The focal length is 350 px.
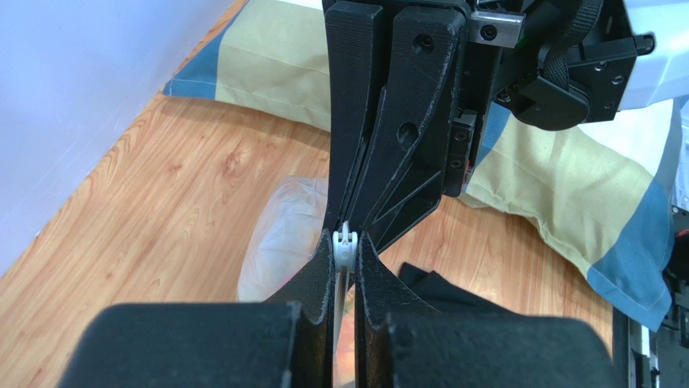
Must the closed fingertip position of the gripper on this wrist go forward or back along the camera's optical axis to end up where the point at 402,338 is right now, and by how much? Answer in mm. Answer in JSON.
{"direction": "back", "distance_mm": 117}

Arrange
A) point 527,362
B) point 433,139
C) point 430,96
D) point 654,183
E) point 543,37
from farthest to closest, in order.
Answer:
point 654,183 → point 543,37 → point 433,139 → point 430,96 → point 527,362

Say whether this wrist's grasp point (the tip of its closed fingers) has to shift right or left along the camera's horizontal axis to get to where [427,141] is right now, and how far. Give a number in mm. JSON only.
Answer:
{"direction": "right", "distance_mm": 37}

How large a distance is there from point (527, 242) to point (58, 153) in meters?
0.595

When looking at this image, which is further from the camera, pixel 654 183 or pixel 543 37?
pixel 654 183

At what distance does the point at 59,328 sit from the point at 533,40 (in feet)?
1.626

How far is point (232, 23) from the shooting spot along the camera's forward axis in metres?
0.430

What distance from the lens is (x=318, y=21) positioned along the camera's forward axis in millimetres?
415

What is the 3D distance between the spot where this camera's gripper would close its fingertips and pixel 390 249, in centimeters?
31.4

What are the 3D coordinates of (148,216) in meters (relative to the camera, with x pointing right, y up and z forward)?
(-0.247, -0.024, 0.426)

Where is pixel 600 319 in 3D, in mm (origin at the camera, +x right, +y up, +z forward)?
(335, -162, 460)

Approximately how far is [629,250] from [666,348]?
154 millimetres

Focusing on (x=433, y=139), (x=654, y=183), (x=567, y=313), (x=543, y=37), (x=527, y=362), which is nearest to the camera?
(x=527, y=362)

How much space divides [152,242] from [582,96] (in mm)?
443

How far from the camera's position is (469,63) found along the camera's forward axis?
0.145 meters

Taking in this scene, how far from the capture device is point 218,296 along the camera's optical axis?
1.316ft

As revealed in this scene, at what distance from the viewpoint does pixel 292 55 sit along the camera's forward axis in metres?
0.421

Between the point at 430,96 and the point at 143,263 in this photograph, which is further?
the point at 143,263

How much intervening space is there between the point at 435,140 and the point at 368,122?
34 mm

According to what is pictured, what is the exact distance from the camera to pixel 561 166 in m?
0.414

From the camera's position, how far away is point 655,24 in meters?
0.186

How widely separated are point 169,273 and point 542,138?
0.465 meters

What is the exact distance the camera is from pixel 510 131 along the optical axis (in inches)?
16.23

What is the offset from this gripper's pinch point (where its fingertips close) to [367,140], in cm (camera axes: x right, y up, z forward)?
(0.8, 4.3, 0.0)

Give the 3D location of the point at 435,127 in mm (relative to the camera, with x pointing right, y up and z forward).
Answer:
(38, 31, 154)

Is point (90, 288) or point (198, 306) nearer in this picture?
point (198, 306)

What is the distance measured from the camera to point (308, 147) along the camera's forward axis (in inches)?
19.74
